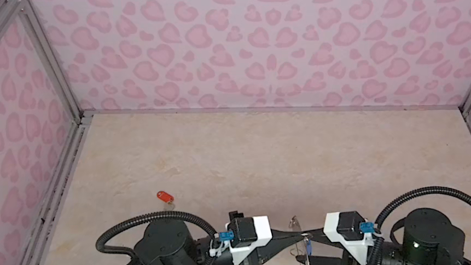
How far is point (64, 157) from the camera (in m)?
1.175
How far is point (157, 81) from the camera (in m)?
1.179
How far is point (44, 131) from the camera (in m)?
1.105
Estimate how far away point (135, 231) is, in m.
0.455
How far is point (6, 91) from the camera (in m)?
0.944
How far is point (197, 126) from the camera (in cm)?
120.3
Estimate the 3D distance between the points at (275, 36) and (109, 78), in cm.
48.9
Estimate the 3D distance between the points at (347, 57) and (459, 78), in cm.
34.6
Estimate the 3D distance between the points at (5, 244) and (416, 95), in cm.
115.9
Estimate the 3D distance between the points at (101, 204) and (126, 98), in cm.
34.6
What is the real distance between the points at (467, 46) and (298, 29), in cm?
46.0
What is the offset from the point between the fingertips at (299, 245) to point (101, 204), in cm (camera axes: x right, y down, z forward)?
-45.7, -0.9, 38.7
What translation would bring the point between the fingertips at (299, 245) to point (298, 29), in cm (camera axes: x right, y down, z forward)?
4.7, -45.7, 40.3
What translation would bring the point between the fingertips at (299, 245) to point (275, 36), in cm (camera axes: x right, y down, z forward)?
-1.1, -44.5, 42.2
